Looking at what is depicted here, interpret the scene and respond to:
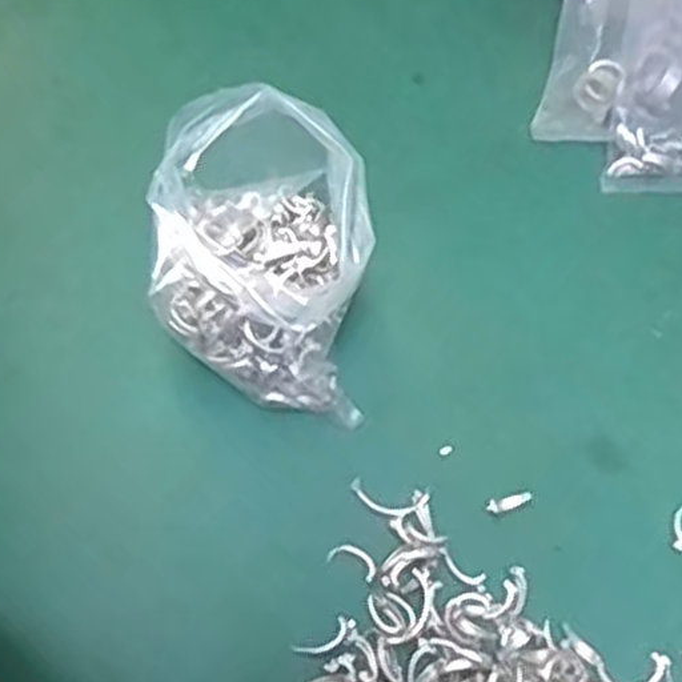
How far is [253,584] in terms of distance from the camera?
16.85 inches

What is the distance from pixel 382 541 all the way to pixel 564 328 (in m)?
0.141

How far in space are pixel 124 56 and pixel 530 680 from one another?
1.193 ft

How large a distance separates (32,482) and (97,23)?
25.2 cm

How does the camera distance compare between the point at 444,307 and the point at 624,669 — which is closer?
the point at 624,669

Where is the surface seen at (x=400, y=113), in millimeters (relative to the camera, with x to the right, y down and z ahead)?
(32, -124, 524)

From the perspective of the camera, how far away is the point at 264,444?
1.495ft

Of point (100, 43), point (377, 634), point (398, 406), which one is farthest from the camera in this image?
point (100, 43)

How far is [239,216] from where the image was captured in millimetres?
441

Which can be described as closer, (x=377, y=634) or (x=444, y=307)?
(x=377, y=634)

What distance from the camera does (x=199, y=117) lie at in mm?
398

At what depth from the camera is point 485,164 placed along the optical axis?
0.518 metres

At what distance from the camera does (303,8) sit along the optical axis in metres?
0.542

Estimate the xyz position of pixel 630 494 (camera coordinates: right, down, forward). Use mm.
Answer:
(130, 68, 460)

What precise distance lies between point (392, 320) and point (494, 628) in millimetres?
147

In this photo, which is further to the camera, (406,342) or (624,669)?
(406,342)

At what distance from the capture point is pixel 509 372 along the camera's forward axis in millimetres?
478

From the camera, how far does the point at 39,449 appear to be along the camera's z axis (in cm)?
44.7

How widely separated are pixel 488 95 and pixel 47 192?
243 mm

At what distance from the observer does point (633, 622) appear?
0.438 m

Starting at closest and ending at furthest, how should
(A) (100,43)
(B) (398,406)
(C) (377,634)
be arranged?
(C) (377,634), (B) (398,406), (A) (100,43)

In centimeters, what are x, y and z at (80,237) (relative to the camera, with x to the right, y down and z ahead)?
(-13.2, -5.2, 48.0)

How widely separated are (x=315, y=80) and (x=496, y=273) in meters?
0.145
